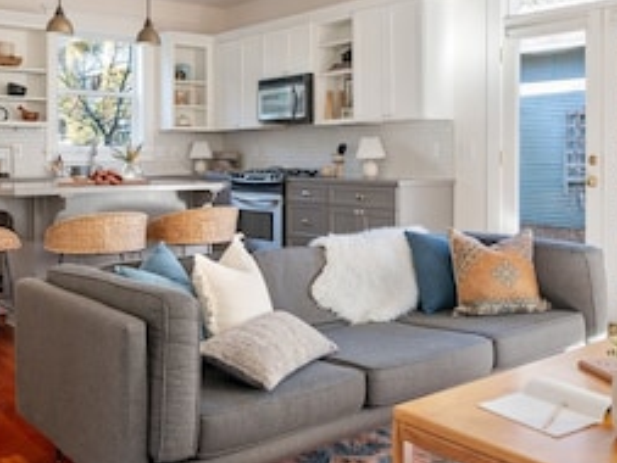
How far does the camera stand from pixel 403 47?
5.59 metres

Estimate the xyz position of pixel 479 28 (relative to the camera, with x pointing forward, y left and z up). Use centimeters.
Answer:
(535, -127, 152)

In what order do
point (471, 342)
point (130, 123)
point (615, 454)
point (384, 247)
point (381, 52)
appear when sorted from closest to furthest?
1. point (615, 454)
2. point (471, 342)
3. point (384, 247)
4. point (381, 52)
5. point (130, 123)

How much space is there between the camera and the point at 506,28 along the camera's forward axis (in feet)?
17.0

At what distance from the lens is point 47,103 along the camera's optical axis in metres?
6.72

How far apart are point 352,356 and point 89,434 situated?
0.94 metres

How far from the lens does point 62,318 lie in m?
2.44

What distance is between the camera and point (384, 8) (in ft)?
18.7

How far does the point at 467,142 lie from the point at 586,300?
2.28 m

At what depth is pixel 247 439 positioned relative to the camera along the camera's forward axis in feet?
7.55

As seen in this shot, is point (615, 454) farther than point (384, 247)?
No

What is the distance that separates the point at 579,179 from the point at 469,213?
36.9 inches

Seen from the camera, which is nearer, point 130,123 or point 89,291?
point 89,291

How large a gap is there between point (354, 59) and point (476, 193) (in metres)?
1.51

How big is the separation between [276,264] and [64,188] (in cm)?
196

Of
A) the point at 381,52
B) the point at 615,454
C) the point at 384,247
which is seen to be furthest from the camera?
the point at 381,52

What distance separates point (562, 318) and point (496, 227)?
6.76ft

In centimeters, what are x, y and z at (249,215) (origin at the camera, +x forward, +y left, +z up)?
(703, 55, 17)

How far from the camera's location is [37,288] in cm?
263

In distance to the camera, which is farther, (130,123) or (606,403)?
(130,123)

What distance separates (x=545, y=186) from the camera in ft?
16.7

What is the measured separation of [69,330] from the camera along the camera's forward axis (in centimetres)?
240

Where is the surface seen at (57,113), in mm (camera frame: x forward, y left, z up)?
(6830, 2331, 1116)
